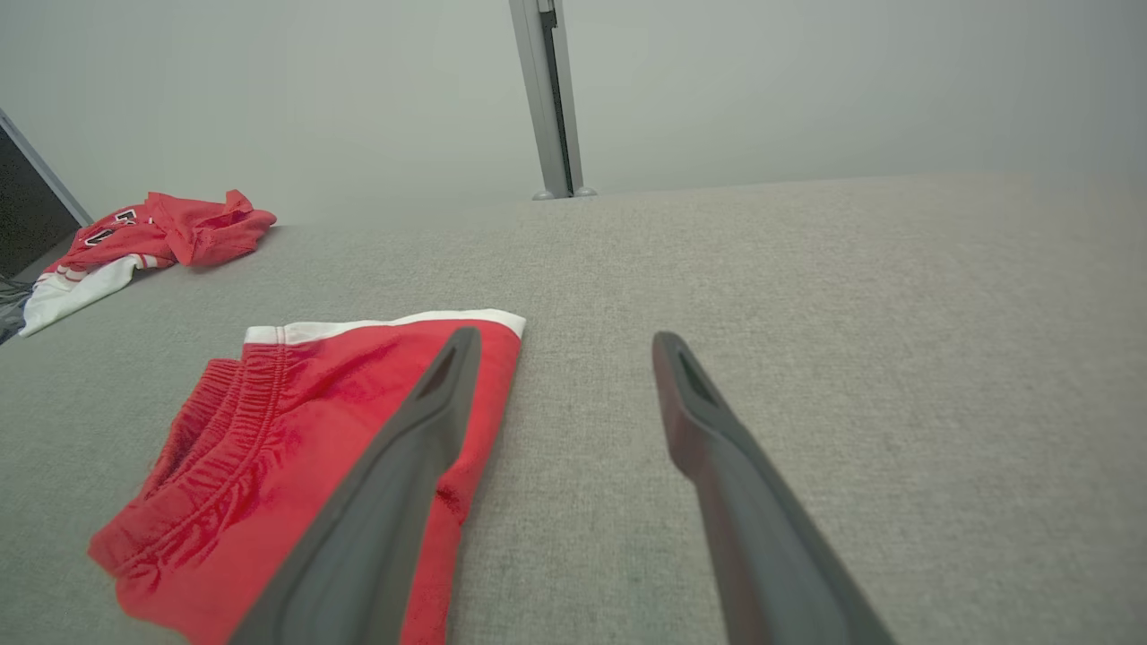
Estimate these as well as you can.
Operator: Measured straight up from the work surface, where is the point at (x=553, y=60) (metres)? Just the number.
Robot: 0.050
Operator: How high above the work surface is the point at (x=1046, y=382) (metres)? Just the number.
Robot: 0.000
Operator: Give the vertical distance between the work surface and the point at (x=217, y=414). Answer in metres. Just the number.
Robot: 0.037
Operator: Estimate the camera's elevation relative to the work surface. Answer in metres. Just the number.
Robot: 0.176
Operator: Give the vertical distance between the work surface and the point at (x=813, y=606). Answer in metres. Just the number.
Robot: 0.109
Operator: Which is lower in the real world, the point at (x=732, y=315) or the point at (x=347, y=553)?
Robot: point at (x=732, y=315)
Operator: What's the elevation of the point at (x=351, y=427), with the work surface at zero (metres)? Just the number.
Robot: 0.029
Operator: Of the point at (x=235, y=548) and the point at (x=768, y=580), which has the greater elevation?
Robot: point at (x=768, y=580)
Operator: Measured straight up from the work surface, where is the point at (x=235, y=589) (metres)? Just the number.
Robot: 0.037
